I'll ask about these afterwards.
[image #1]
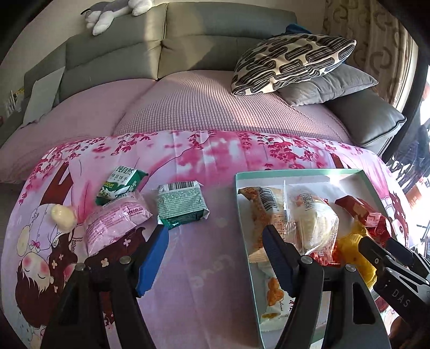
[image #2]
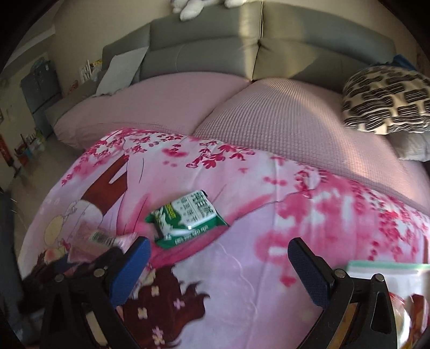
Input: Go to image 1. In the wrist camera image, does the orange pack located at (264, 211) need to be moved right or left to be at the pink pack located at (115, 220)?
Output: left
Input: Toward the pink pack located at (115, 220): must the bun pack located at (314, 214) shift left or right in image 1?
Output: left
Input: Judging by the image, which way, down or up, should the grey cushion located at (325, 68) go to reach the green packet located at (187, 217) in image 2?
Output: down
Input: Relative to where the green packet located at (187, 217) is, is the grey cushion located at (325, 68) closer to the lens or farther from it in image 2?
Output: farther
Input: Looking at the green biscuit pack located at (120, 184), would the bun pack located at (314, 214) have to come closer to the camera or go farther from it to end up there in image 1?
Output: farther
